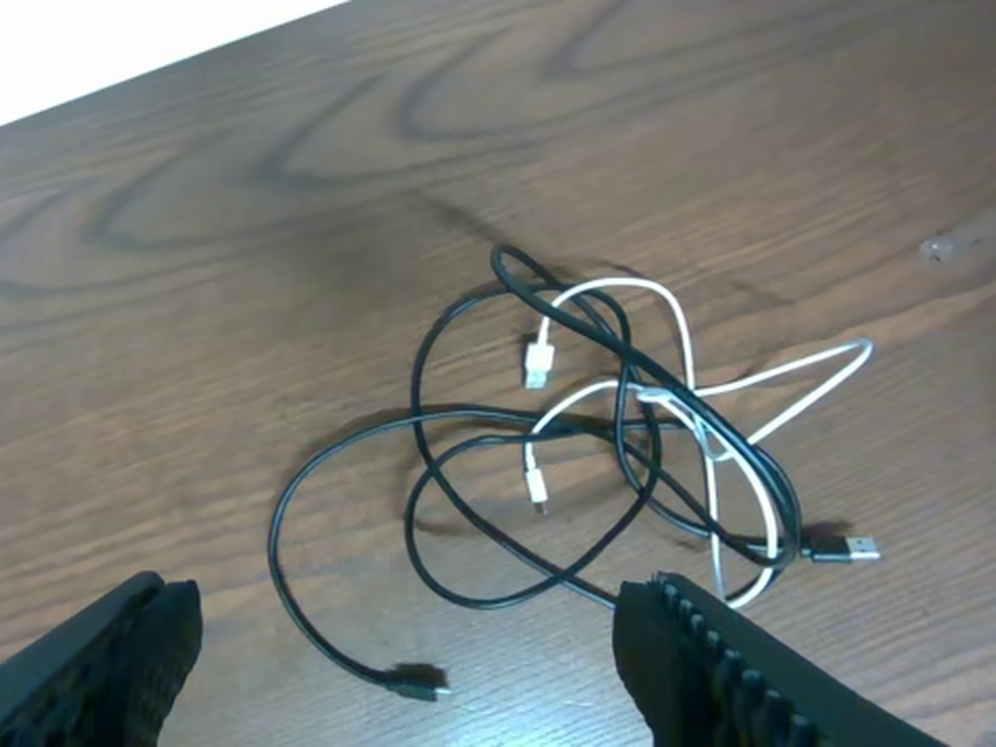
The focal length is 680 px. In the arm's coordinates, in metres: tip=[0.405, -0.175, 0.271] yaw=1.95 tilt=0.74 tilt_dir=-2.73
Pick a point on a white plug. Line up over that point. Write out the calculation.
White plug: at (540, 351)
Spot straight below the gripper: (418, 582)
Error right in the image ≈ 0.067 m
Error up in the image ≈ 0.126 m
Image right, in the arm's axes = (cos(yaw), sin(yaw)) = (cos(1.95), sin(1.95)) = (-0.370, 0.929)
Image up, in the arm's axes = (-sin(yaw), cos(yaw)) = (-0.929, -0.370)
Move = error right × image right + error up × image up = 0.067 × (-0.370, 0.929) + 0.126 × (-0.929, -0.370) = (-0.142, 0.016) m
Goal = tip + move = (0.405, -0.175) + (-0.142, 0.016) = (0.263, -0.159) m
Length of the move = √((-0.142)² + 0.016²) = 0.143 m
Lined up to begin with (within 0.02 m)? 0.143 ≥ 0.02, so no
